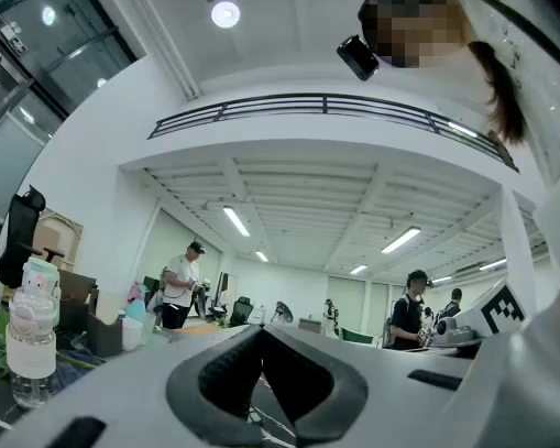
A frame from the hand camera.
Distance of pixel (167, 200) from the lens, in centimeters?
338.2cm
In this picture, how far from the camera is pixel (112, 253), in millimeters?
2036mm
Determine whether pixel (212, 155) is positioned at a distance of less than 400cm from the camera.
yes
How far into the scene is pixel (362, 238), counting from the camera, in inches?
148.0in
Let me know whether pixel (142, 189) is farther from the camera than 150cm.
yes
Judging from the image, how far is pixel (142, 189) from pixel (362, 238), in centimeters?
489.8cm
